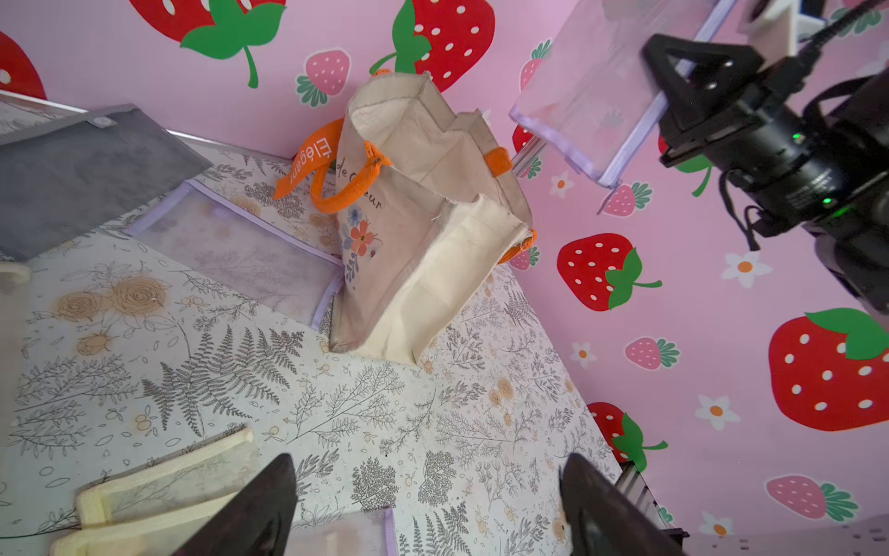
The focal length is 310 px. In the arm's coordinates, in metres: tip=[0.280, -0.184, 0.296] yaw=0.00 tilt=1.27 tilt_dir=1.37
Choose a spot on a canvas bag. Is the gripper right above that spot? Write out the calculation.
Canvas bag: pixel (418, 269)
Spot straight below the gripper: (255, 548)
Error right in the image: about 0.057 m
Error up in the image: about 0.212 m
Image right, in the arm's axes = (cos(yaw), sin(yaw)) = (cos(0.00), sin(0.00)) = (1.000, 0.000)
Image up, in the arm's axes = (-sin(yaw), cos(yaw)) = (0.000, 1.000)
Move = error right * image right + error up * image up = 0.057 * (1.000, 0.000) + 0.212 * (0.000, 1.000) = (0.057, 0.212) m
Goal = tip + move = (0.280, -0.184) + (0.057, 0.212) = (0.337, 0.028) m
Distance to move = sqrt(0.057^2 + 0.212^2) = 0.220 m
Lined up (within 0.02 m)? 0.220 >= 0.02, so no
